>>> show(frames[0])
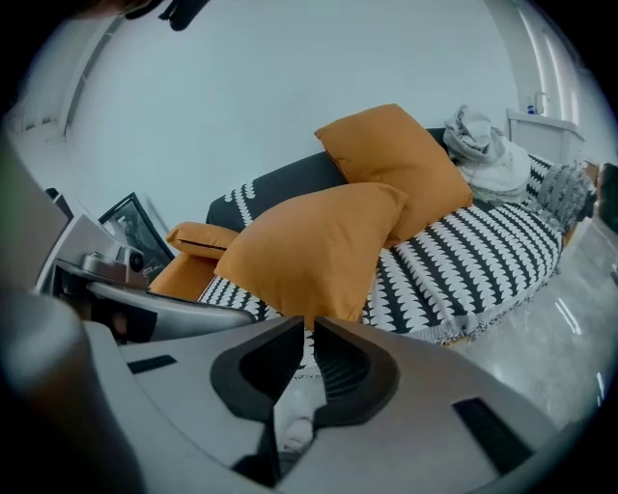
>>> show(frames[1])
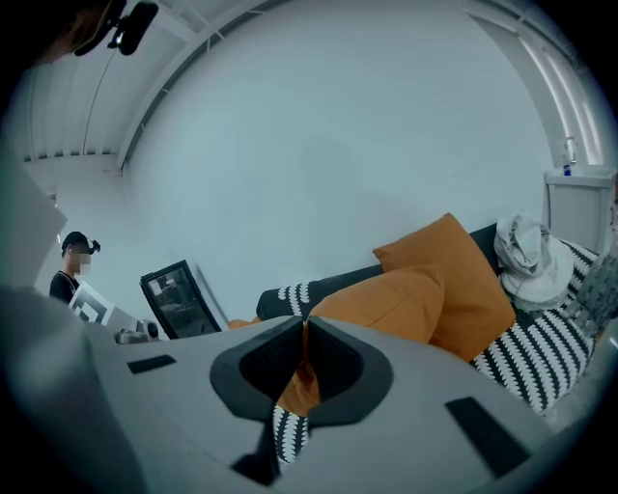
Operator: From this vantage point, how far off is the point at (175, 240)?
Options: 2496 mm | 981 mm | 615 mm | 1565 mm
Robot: 981 mm
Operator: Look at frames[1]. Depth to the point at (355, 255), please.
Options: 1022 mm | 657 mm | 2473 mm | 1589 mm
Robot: 657 mm
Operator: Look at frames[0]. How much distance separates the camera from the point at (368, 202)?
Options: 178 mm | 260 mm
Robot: 260 mm
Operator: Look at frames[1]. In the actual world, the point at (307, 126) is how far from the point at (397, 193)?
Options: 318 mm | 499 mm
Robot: 499 mm
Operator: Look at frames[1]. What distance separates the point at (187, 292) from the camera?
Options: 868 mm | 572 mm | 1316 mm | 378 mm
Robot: 868 mm
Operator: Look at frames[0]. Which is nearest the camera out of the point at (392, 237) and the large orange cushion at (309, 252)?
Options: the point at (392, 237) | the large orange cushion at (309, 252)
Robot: the large orange cushion at (309, 252)
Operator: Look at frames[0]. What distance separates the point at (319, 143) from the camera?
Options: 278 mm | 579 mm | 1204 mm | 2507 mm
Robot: 579 mm
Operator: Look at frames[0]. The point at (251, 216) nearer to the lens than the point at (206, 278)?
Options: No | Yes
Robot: No
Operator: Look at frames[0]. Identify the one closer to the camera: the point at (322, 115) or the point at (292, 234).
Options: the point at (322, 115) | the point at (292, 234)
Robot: the point at (292, 234)
